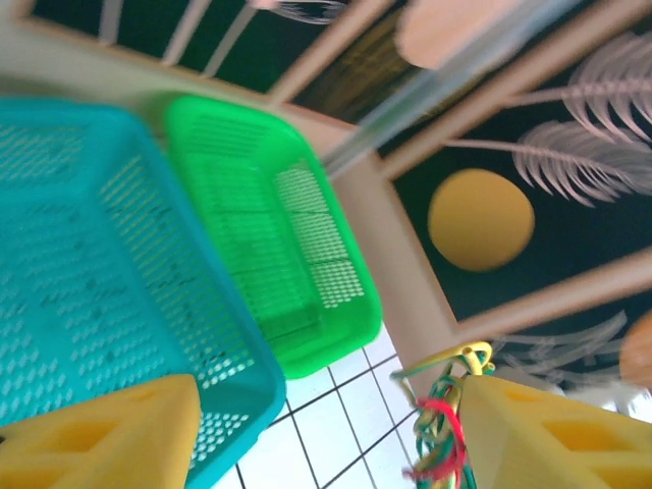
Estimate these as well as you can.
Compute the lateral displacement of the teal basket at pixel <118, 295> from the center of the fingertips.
22.3cm to the left
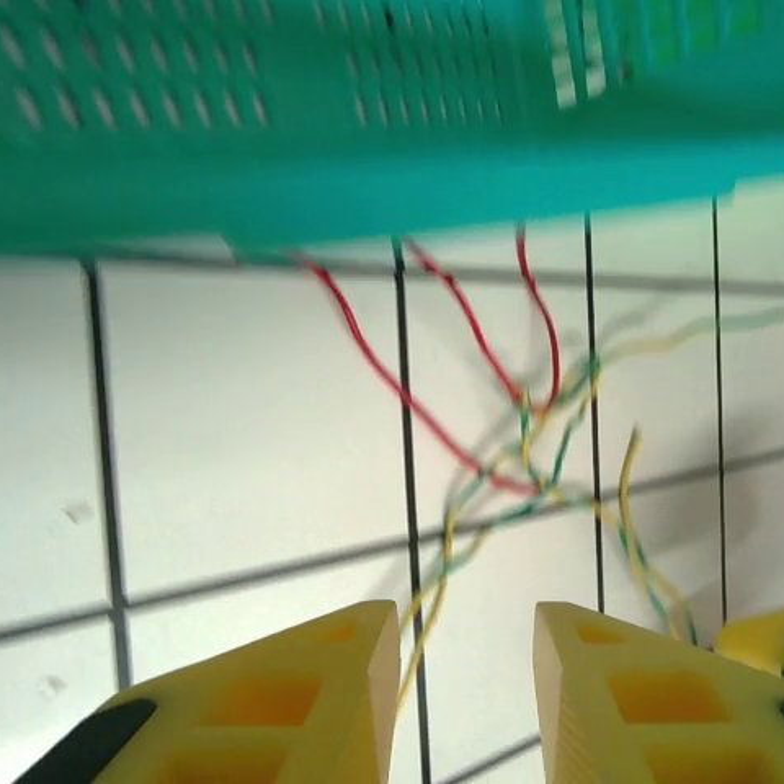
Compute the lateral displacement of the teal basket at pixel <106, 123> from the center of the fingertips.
10.0cm to the left
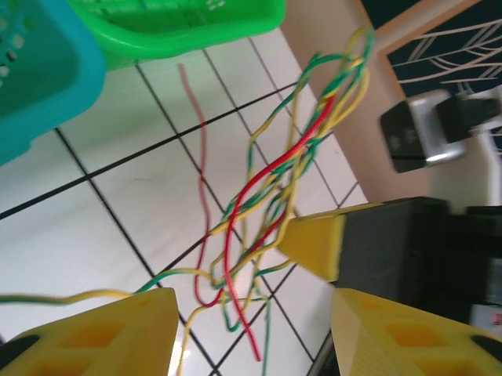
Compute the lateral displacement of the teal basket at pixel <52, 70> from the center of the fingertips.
10.8cm to the left
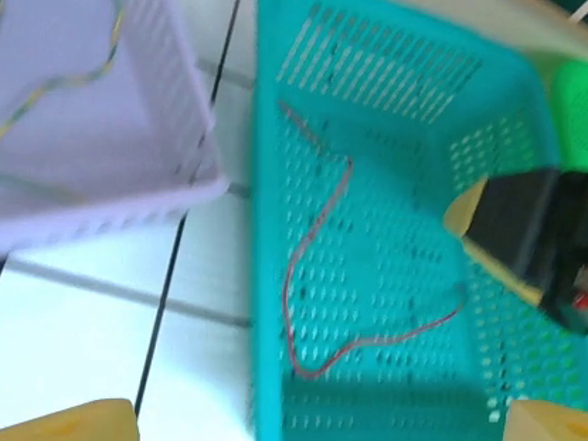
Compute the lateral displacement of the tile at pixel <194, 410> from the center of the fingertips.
7.8cm to the left
